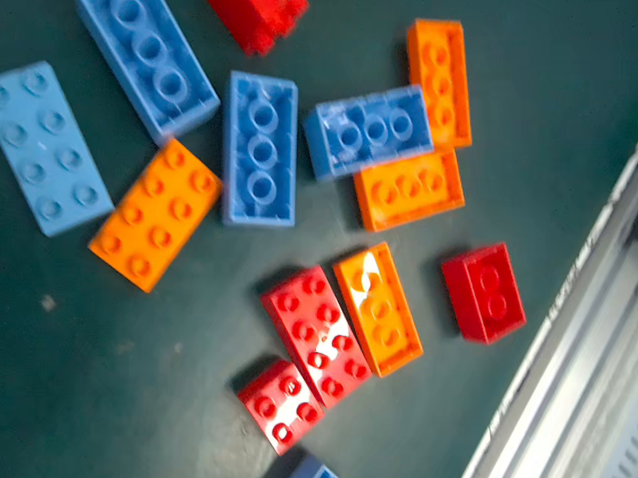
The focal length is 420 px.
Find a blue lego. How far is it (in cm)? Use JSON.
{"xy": [23, 102], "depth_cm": 17.8}
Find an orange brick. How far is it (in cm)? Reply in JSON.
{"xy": [151, 226], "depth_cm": 19.7}
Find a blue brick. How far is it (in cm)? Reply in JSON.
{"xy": [126, 14], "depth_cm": 18.4}
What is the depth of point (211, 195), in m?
0.21
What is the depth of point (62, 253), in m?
0.19
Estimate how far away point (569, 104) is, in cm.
28.8
